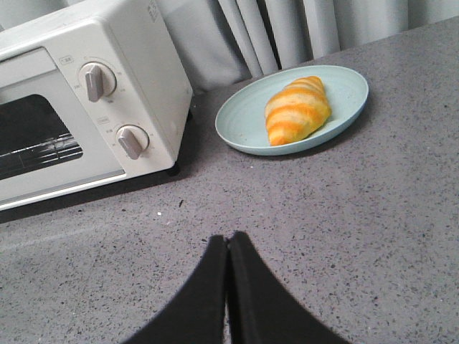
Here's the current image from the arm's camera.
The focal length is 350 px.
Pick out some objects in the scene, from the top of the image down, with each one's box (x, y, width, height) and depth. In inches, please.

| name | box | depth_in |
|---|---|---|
| white toaster oven | [0, 0, 192, 210] | 13.8 |
| light blue plate | [215, 65, 154, 91] | 19.9 |
| croissant | [265, 76, 66, 69] | 16.8 |

